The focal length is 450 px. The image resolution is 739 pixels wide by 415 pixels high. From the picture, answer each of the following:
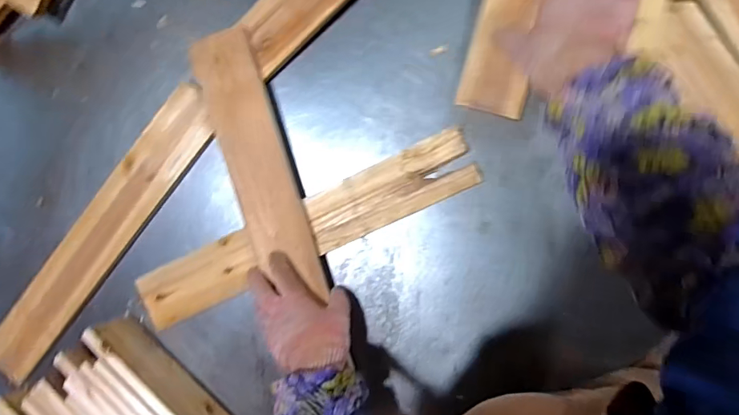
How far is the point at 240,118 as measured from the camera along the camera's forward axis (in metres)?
0.568

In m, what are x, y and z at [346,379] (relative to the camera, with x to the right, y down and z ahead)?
(-0.025, 0.191, 0.495)

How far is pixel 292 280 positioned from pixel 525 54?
0.373 metres

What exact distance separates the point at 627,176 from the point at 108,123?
644mm

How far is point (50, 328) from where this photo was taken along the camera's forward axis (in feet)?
2.068

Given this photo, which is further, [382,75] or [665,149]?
[382,75]

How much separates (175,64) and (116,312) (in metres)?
0.372

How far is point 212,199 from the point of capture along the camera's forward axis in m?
0.614

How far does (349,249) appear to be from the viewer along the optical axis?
0.591 m

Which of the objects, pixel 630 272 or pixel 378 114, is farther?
pixel 378 114

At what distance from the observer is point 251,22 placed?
22.65 inches

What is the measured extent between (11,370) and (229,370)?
31.8cm

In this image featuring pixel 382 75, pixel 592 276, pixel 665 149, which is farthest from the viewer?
pixel 382 75

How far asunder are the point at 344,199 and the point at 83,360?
0.386 metres

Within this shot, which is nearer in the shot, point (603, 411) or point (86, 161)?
point (603, 411)

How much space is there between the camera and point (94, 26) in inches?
24.52

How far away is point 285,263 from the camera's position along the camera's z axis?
0.564 metres

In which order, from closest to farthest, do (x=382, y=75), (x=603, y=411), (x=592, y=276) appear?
(x=603, y=411)
(x=592, y=276)
(x=382, y=75)

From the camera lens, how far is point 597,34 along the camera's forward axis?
1.439 ft

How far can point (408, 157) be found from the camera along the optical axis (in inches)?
22.33

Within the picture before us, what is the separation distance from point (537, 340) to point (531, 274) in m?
0.082

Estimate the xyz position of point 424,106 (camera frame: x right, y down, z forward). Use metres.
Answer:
(0.072, -0.133, 0.586)

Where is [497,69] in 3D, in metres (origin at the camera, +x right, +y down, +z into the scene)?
(0.155, -0.168, 0.542)
